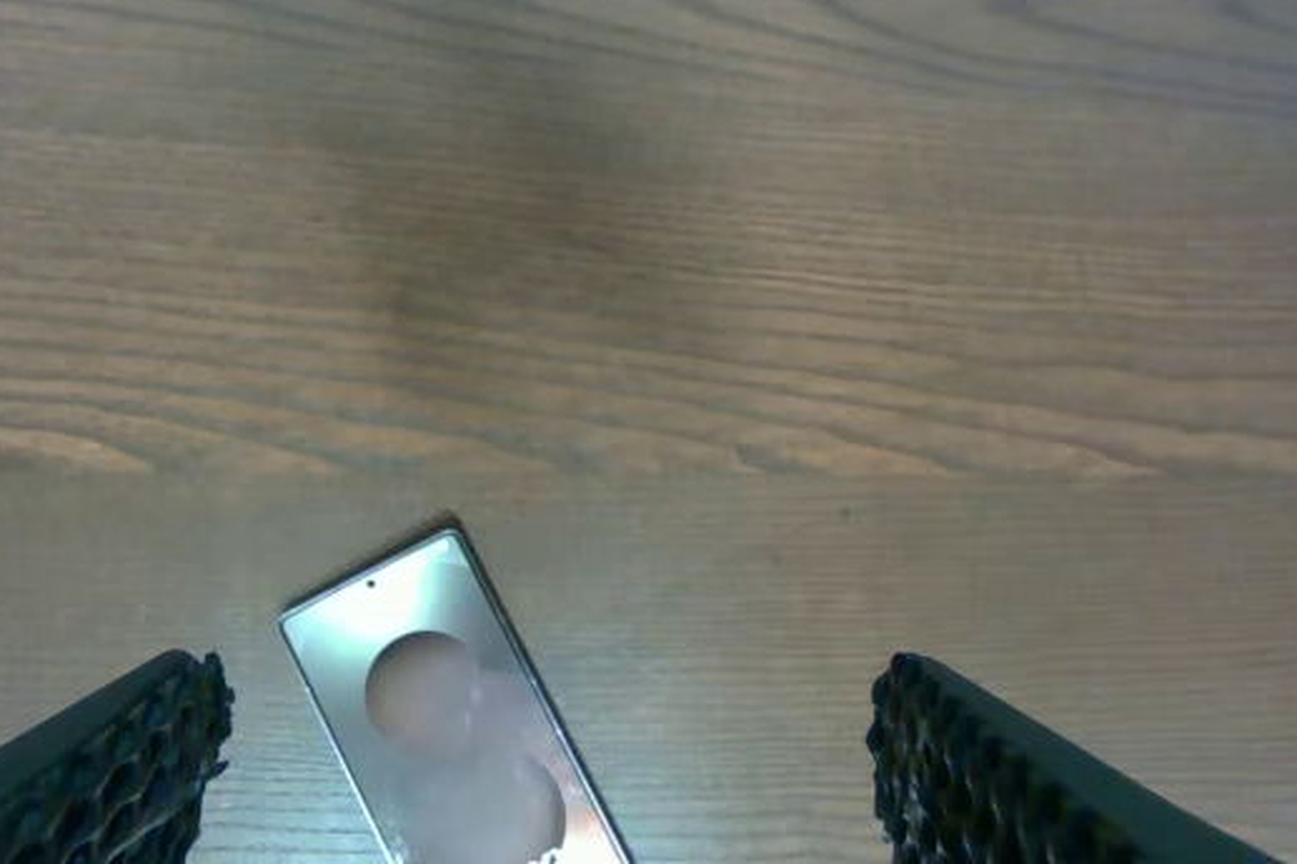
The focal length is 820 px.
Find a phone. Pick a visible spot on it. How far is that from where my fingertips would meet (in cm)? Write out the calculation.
Where the fingertips would meet: pixel (544, 702), depth ≈ 9.5 cm
Phone: pixel (441, 725), depth ≈ 31.5 cm
Ahead = object depth − fingertip depth = 31.5 − 9.5 = 22.0 cm
Right of the fingertips ≈ -4.2 cm
Down from the fingertips ≈ 8.7 cm
Total distance = √(ahead² + right² + down²) = √(22.0² + (-4.2)² + 8.7²) = 24.0 cm
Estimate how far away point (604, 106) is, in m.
0.373
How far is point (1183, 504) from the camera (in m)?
0.378
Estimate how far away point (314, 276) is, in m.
0.340
